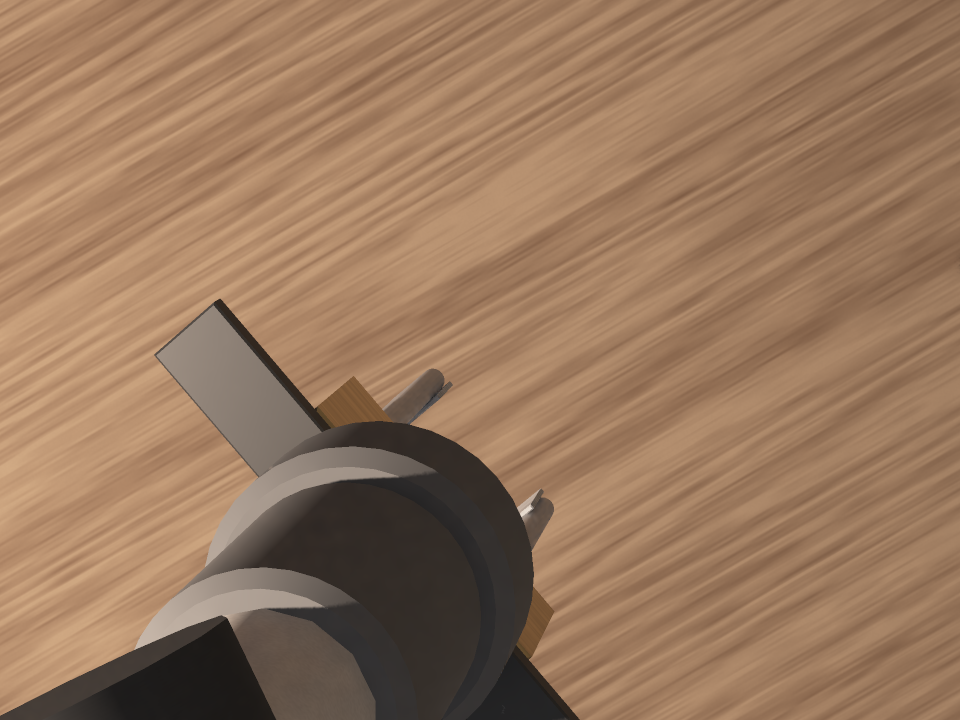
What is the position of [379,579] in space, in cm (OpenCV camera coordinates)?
(-1.8, 3.9, 45.9)

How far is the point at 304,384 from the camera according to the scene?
892mm

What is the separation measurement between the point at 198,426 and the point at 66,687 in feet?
1.66

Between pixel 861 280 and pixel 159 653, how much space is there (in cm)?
55.2

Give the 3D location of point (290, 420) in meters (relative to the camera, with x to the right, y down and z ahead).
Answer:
(-0.041, 0.013, 0.549)

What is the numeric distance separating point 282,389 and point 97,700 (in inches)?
7.86

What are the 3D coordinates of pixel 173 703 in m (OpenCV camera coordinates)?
(-0.043, 0.048, 0.358)

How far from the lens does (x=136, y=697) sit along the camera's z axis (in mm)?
355

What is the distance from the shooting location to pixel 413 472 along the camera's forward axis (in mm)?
513

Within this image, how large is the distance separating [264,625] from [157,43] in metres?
0.49

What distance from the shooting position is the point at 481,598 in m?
0.51

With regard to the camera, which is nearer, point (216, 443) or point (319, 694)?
point (319, 694)

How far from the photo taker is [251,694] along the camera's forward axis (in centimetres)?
37.2

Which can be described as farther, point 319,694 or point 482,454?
point 482,454

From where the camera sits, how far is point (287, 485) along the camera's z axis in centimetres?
51.6

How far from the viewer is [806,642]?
0.89m

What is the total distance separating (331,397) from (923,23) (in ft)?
1.27

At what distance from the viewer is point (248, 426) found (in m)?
0.55

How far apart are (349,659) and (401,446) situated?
0.09m

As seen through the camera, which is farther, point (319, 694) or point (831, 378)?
point (831, 378)

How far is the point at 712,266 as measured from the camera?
0.89 meters
